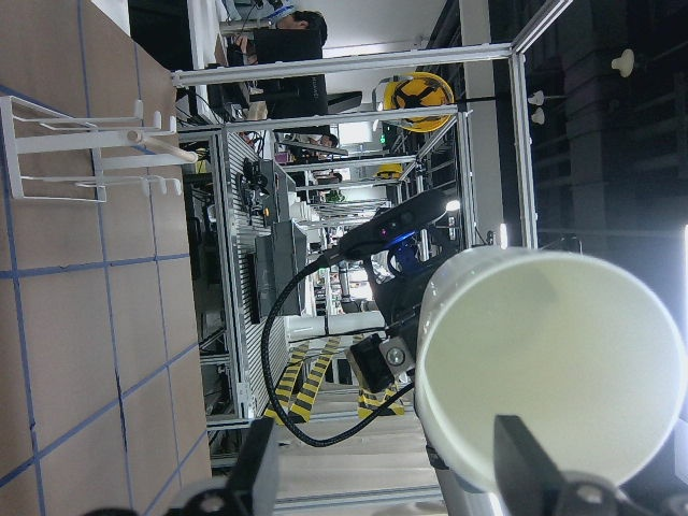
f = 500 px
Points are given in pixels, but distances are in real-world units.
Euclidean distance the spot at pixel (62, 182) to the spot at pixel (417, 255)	62 cm
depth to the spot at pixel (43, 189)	71 cm
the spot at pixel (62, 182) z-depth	76 cm
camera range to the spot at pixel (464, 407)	25 cm
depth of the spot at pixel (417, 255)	40 cm
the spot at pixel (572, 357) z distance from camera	25 cm
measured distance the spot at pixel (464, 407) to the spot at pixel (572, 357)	6 cm
